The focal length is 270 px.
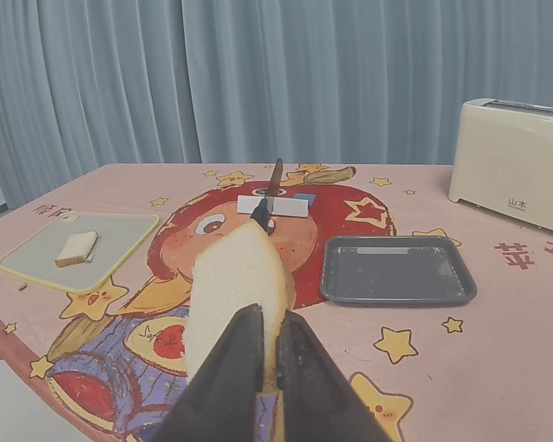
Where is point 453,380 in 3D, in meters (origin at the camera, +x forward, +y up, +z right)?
(0.178, -0.127, 0.134)

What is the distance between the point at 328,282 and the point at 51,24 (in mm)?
2118

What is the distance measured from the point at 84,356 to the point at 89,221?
318 millimetres

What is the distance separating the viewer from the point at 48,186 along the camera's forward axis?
1.891m

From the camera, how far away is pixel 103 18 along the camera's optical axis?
104.1cm

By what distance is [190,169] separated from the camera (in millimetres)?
688

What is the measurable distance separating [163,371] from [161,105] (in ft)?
4.245

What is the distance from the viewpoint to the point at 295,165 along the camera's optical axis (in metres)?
0.624

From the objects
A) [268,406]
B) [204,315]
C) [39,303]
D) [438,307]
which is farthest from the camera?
[39,303]

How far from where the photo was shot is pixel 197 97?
3.566 feet

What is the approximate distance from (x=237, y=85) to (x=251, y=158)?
329mm

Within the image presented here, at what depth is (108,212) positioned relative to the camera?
1.610 ft

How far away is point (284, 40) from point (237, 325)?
1088mm

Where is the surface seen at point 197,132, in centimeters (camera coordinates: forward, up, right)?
(121.6, 41.3, -37.7)

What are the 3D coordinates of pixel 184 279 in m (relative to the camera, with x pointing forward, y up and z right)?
(0.316, -0.071, -0.107)

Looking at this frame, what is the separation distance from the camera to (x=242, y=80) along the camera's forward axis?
103.1cm

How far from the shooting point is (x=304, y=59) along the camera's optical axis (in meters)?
0.923

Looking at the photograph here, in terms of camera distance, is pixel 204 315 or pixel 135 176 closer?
pixel 204 315

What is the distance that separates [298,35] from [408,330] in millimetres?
1030

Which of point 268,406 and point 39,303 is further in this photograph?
point 39,303

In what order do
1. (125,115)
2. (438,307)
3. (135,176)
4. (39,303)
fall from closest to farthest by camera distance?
(438,307) < (39,303) < (135,176) < (125,115)

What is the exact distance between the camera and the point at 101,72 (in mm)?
1211

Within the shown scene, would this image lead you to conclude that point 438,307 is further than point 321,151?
No
